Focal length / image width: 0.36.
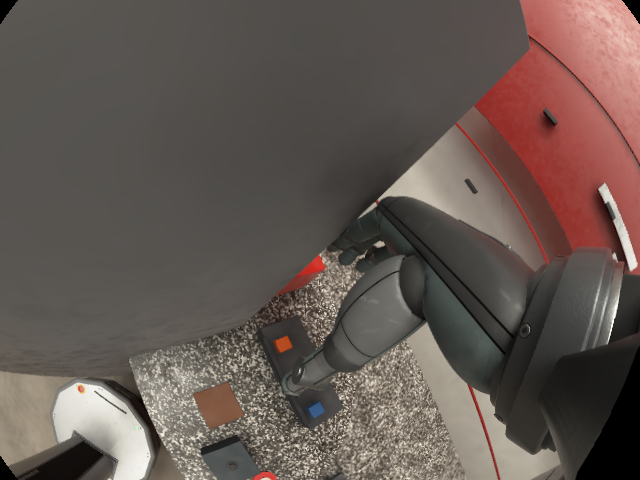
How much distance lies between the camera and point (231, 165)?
0.074 meters

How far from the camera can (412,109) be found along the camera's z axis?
8.5 centimetres

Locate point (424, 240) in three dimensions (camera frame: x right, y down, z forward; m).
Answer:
(0.041, 0.000, 0.085)

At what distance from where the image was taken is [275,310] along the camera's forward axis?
0.567 m

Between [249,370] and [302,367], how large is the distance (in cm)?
41.9

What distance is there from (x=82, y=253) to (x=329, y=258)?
2.282 ft

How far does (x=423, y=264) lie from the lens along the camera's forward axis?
0.270ft

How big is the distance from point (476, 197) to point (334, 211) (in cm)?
155.6

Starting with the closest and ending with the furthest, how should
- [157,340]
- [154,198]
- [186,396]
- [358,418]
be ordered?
[154,198] → [157,340] → [186,396] → [358,418]

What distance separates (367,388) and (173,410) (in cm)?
50.7

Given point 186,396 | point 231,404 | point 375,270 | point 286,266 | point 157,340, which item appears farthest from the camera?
point 231,404

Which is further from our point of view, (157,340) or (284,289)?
(284,289)

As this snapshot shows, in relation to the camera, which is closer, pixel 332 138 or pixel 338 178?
pixel 332 138

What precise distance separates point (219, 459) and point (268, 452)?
0.434 feet

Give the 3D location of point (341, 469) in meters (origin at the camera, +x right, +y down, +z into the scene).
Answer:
(0.056, 0.598, 0.393)

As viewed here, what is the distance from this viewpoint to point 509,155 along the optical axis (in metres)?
1.044

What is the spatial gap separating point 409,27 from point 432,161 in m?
1.722

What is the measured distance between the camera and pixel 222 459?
0.273 m

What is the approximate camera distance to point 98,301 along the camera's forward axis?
10.0cm

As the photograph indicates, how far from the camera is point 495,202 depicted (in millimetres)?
1186

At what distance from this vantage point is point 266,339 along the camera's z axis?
0.452m

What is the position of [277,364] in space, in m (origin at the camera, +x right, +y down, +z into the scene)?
(-0.089, 0.261, 0.434)

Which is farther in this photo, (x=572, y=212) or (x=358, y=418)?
(x=572, y=212)
